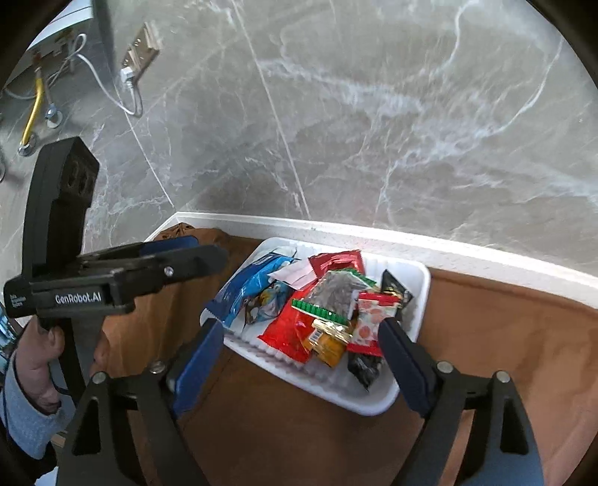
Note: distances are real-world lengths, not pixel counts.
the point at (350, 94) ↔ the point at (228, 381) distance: 0.37 meters.
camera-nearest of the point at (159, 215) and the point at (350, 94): The point at (350, 94).
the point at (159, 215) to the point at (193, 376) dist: 0.64 meters.
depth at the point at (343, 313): 0.23 meters.
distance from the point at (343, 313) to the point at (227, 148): 0.31 meters.
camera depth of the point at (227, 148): 0.33 meters.
